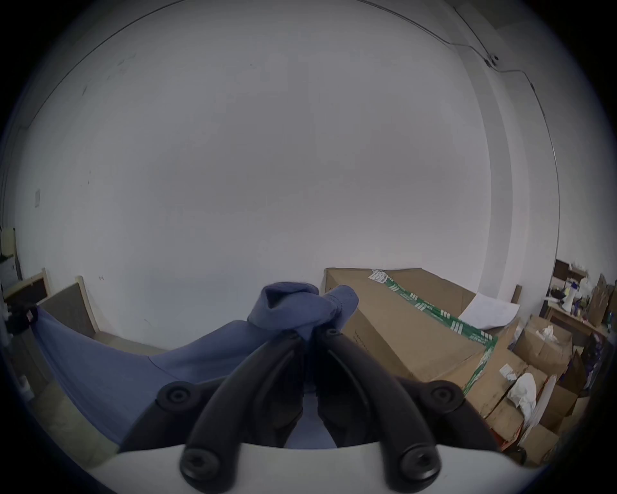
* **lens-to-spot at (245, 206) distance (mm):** 675
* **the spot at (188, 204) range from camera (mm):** 626
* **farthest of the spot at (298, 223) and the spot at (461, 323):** spot at (298, 223)
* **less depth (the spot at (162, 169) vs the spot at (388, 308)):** spot at (388, 308)
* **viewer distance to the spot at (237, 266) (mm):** 713
